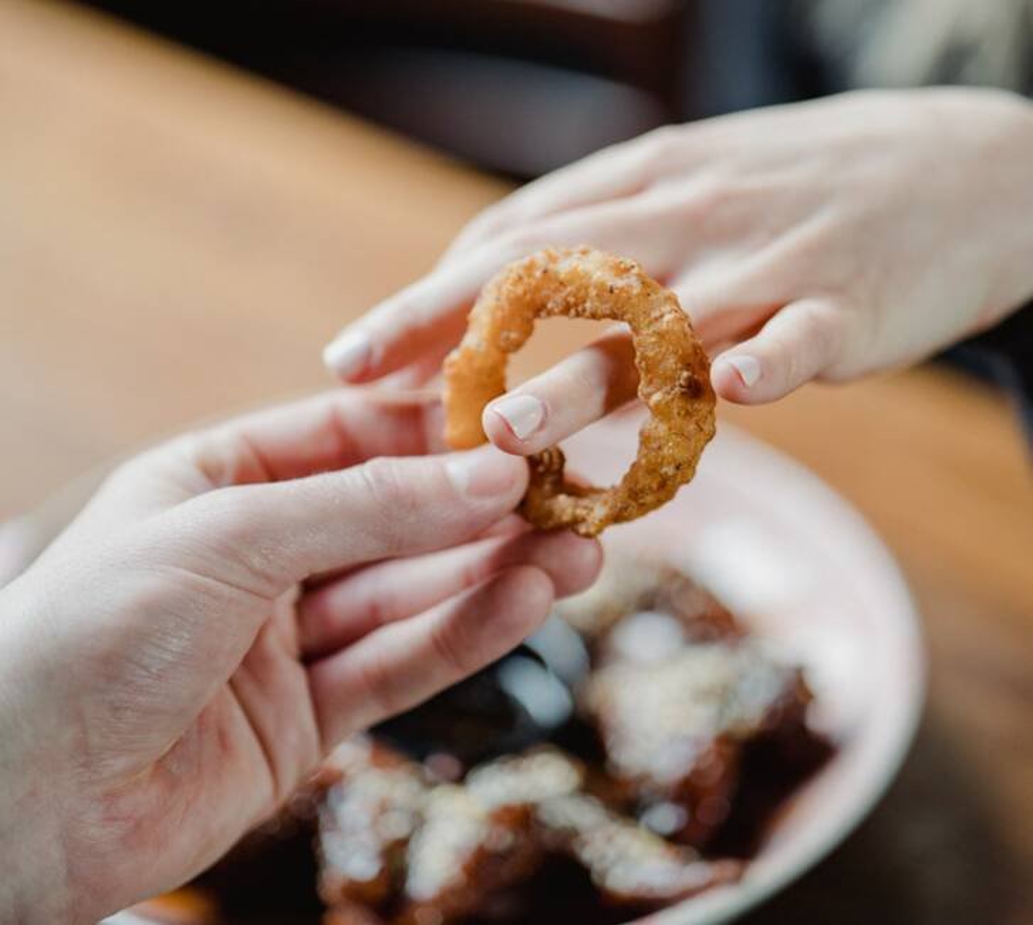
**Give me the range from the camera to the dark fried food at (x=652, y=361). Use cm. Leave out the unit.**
42.8

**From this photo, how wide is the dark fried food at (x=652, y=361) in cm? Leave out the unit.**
6.3

